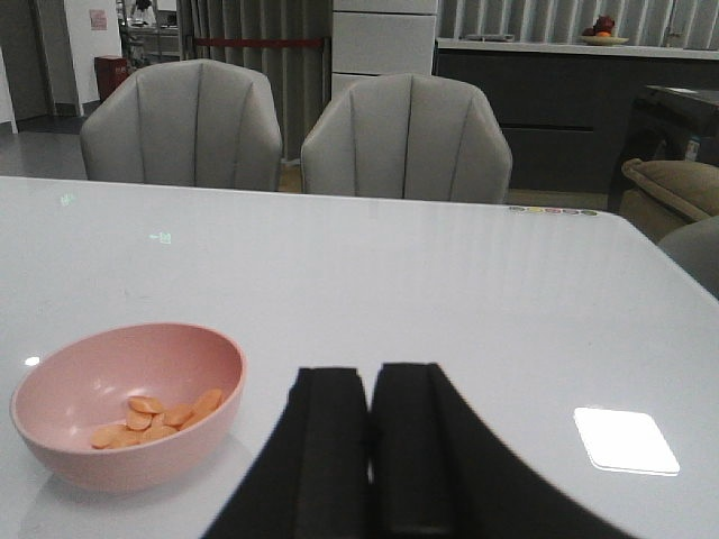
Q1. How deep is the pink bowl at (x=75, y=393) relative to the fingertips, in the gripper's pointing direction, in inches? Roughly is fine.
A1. About 8 in

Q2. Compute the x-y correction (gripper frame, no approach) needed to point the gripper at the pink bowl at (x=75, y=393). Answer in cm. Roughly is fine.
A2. Left by 18 cm, then down by 13 cm

